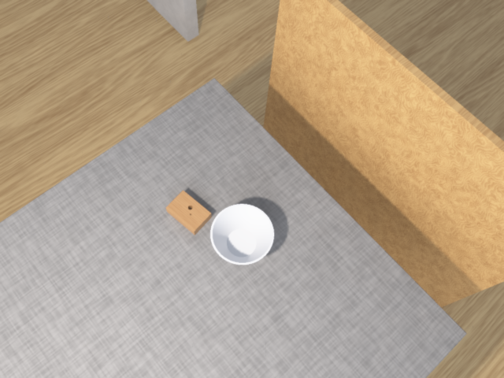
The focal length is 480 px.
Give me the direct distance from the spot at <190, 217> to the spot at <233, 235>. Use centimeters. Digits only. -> 10.3
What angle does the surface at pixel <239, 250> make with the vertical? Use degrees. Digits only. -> 90
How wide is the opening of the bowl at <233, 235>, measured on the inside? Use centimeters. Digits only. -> 12.7
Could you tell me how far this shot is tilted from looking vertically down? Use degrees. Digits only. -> 23
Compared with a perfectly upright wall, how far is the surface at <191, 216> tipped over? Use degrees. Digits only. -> 89
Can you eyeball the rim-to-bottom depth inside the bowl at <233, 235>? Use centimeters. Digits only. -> 6.6
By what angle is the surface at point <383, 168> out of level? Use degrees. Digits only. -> 90
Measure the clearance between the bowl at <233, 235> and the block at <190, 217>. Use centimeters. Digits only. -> 4.0
